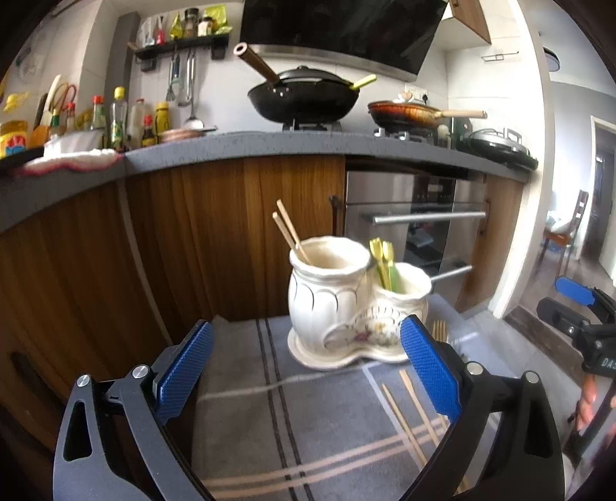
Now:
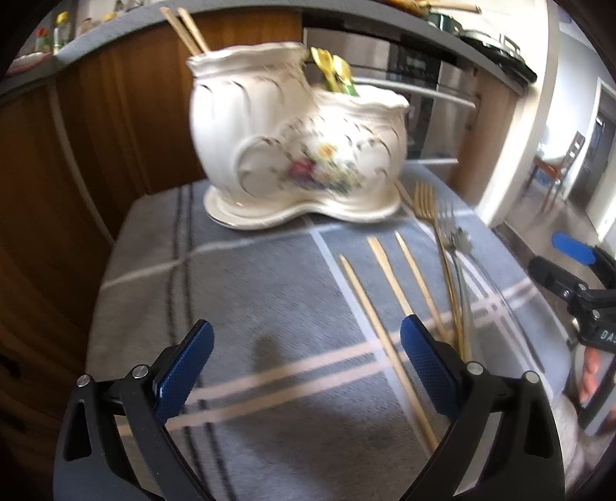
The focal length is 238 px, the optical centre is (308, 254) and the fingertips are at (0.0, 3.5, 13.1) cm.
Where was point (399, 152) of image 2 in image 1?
[423, 318]
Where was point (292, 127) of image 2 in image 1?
[361, 315]
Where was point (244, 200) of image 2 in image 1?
[323, 352]
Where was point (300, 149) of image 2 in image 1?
[363, 327]
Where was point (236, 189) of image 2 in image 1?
[320, 348]
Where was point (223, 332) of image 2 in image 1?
[312, 433]
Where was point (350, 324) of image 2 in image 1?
[388, 425]
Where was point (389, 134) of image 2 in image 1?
[418, 312]
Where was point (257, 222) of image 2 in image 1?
[330, 365]
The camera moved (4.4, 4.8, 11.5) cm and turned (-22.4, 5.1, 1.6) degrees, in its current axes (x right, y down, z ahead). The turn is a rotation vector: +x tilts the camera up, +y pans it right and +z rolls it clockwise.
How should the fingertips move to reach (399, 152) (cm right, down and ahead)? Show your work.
In image 1: (423, 318)
Lens distortion: too large to triangulate
Depth ≈ 16.1 cm
Right of the camera ≈ 7.0 cm
Down from the camera ≈ -7.8 cm
From the fingertips = (right, down, depth) - fingertips = (7.0, -7.8, 16.1) - (0.0, 3.5, 13.1) = (7.0, -11.3, 3.0) cm
Between the fingers? no
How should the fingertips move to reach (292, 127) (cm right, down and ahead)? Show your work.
In image 1: (361, 315)
Lens distortion: too large to triangulate
Depth ≈ 13.9 cm
Right of the camera ≈ -1.0 cm
Down from the camera ≈ -8.3 cm
From the fingertips = (right, down, depth) - fingertips = (-1.0, -8.3, 13.9) - (0.0, 3.5, 13.1) = (-1.0, -11.8, 0.8) cm
Between the fingers? no
